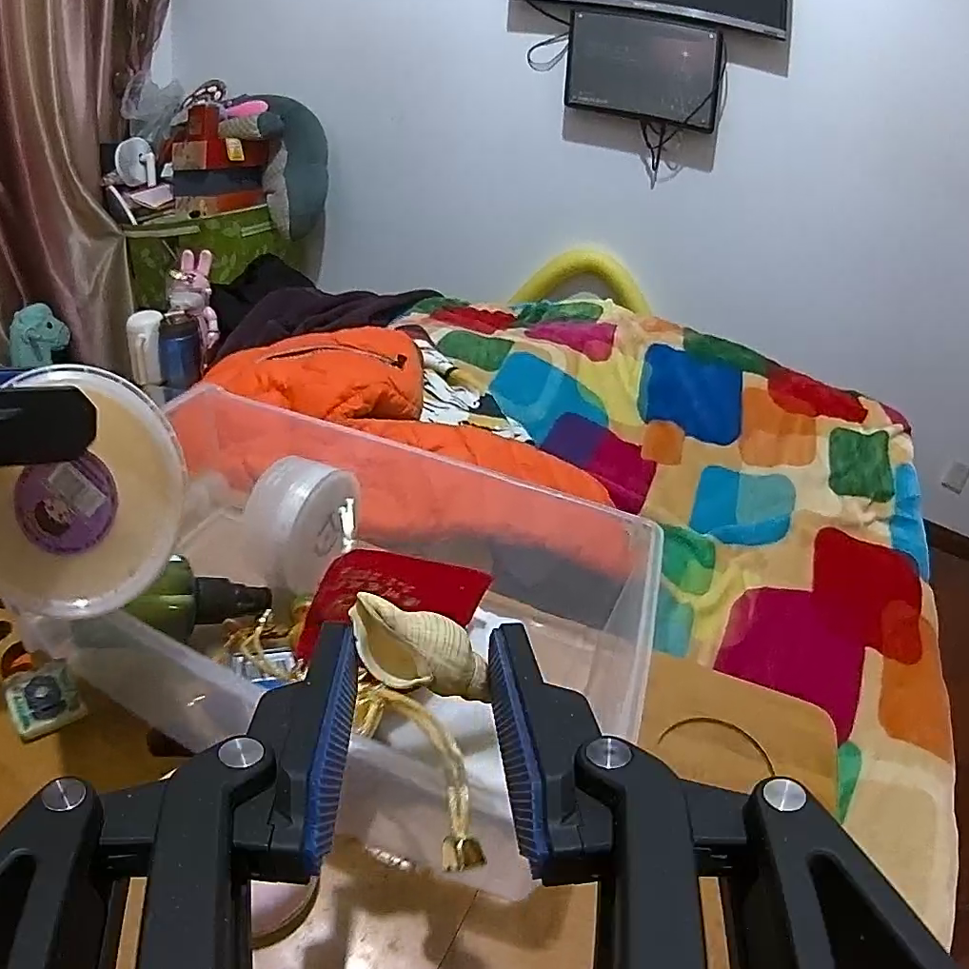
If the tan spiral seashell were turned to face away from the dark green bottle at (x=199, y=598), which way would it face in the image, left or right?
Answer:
Right
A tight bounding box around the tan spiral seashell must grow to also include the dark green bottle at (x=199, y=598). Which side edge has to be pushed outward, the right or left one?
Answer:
Left
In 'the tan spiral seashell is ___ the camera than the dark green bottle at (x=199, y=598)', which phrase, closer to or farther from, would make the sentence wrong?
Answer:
Farther from
